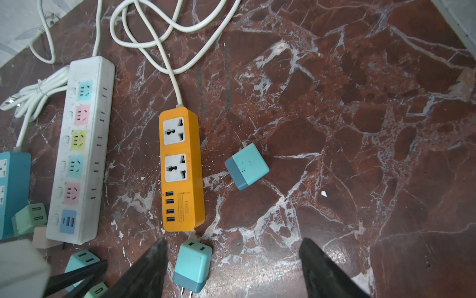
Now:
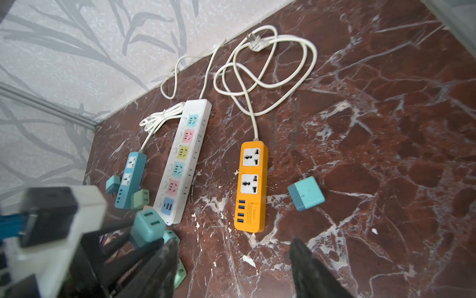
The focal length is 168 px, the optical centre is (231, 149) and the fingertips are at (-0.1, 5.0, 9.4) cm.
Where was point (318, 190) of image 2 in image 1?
[260, 159]
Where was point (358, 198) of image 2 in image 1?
[304, 159]
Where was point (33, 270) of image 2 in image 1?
out of view
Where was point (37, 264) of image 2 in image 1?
out of view
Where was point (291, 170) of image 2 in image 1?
[229, 139]
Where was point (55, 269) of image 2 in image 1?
out of view
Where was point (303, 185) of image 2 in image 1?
[243, 157]
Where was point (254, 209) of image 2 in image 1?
[186, 201]
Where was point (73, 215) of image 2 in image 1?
out of view
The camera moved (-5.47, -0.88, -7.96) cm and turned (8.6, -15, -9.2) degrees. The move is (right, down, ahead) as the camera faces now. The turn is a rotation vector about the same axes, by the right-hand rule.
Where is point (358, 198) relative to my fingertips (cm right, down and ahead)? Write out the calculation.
Same point in image 1: (304, 159)
Lens distortion: small
With the camera's turn undone = (304, 159) rotated by (-8.6, 15, 9.2) degrees = (362, 207)
Parallax in y = 207 - 198 = 9 px, too small to triangulate
Estimated depth: about 26.1 cm
Right of the camera: about 19.7 cm
Down from the camera: about 7.0 cm
Offset = (right, down, depth) - fingertips = (19.7, 7.0, 26.1) - (-0.1, 5.0, 9.4) = (19.8, 2.0, 16.7) cm
Is that point where the fingertips would close? no
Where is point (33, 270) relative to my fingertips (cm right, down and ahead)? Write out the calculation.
Same point in image 1: out of view, so can't triangulate
Estimated depth: about 12.8 cm
Right of the camera: about -15.2 cm
Down from the camera: about 8.6 cm
Offset = (right, down, depth) - fingertips = (-15.2, 8.6, 12.8) - (-0.1, 5.0, 9.4) = (-15.1, 3.6, 3.4) cm
Is that point where the fingertips would close? no
